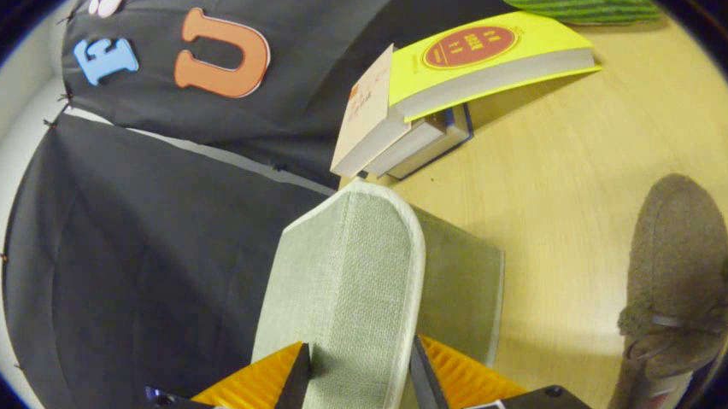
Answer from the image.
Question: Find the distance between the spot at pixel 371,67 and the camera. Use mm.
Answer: 517mm

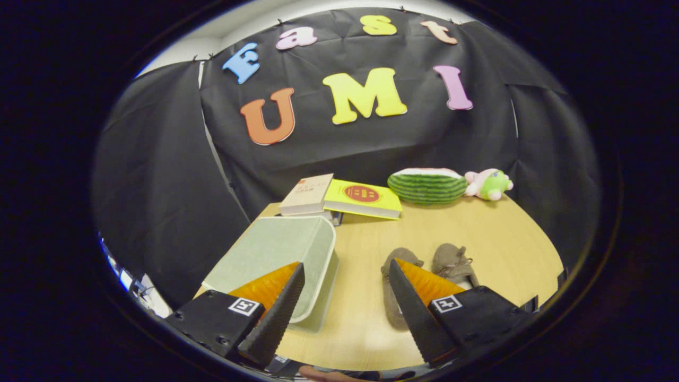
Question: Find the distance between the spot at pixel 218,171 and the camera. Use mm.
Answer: 850mm

